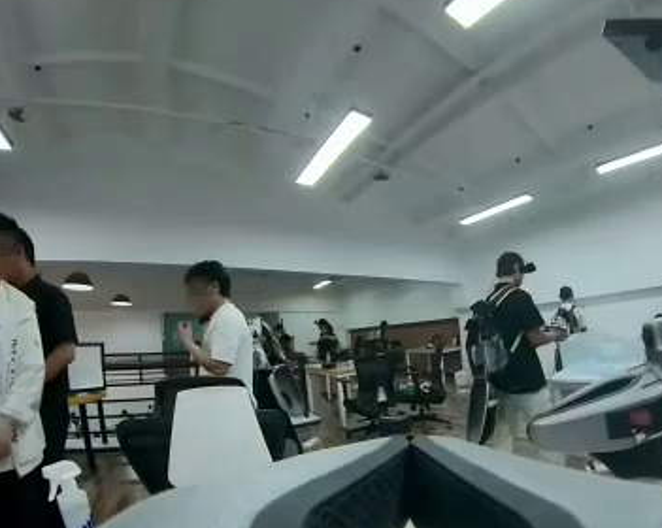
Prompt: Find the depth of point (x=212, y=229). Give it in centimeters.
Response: I'd say 371.2 cm.

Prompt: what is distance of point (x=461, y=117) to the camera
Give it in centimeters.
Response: That's 269.8 cm.

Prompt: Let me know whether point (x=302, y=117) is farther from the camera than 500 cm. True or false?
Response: False.

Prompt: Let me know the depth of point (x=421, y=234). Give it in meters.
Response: Approximately 5.347 m.

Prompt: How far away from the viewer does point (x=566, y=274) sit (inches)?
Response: Approximately 142.8 in.

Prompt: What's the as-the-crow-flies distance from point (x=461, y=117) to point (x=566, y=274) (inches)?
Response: My estimate is 124.5 in.

